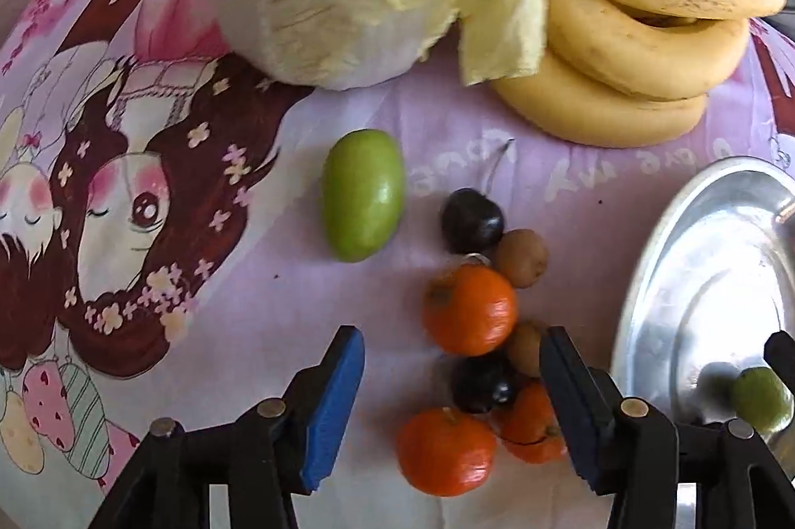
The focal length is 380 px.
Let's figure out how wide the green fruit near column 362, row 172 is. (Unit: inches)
1.3

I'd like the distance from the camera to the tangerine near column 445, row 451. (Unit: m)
0.130

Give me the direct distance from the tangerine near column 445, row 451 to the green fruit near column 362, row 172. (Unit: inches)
4.4

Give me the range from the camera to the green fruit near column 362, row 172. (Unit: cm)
14.5

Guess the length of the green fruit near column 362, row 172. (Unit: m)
0.053

